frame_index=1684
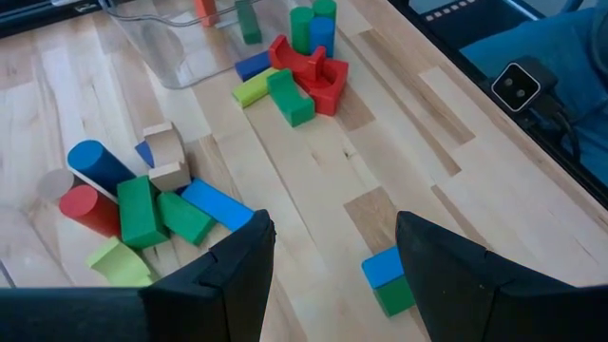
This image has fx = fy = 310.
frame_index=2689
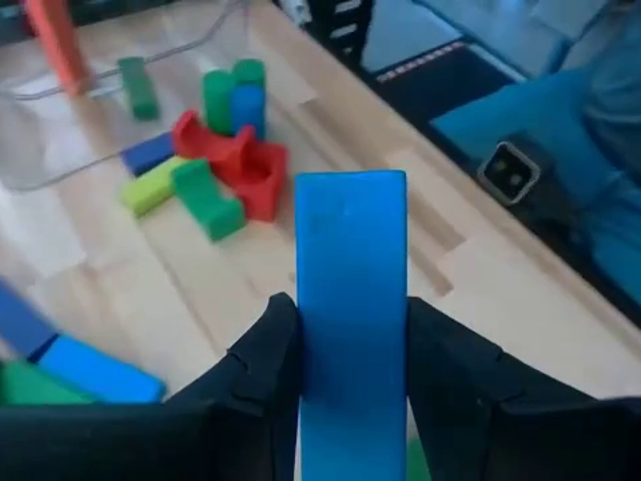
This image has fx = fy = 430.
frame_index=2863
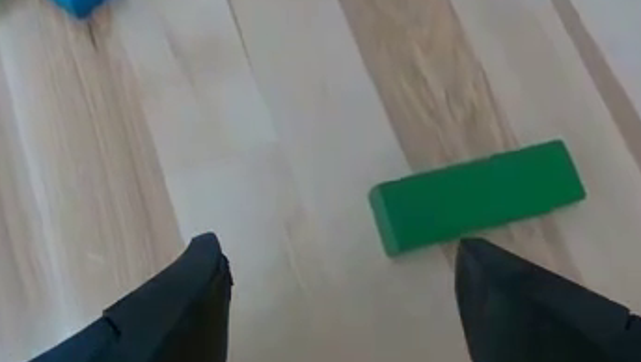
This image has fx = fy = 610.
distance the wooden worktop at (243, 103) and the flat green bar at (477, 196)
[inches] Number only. 3.6
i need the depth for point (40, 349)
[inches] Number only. 7.5
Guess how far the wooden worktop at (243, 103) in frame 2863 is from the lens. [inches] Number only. 8.9
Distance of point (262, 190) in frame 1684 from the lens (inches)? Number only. 12.6
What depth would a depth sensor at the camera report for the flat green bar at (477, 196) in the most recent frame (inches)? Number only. 8.5
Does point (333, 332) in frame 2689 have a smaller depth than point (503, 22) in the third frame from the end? yes
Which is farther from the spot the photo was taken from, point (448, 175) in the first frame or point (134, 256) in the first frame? point (448, 175) in the first frame
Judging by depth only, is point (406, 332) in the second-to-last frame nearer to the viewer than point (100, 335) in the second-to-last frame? yes
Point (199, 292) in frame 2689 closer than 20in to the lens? yes
